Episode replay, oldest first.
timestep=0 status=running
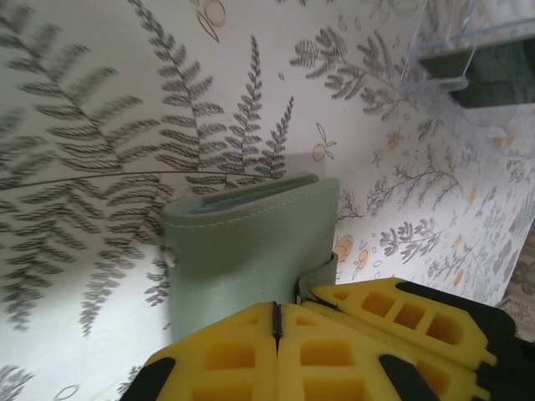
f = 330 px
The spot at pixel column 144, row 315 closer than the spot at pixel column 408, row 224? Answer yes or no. yes
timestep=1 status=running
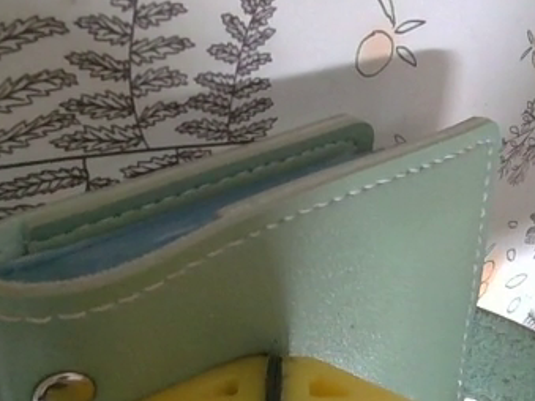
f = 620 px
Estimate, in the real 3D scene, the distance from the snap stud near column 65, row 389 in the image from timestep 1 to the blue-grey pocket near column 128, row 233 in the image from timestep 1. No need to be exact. 2 cm
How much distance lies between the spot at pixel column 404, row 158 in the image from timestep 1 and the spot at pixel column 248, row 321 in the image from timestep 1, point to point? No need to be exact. 3 cm
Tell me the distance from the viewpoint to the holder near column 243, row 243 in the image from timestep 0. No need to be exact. 12 cm
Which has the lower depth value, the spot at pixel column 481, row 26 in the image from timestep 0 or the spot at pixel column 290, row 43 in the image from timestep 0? the spot at pixel column 290, row 43 in the image from timestep 0
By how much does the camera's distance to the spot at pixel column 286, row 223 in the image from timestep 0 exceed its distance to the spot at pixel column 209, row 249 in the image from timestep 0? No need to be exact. 2 cm
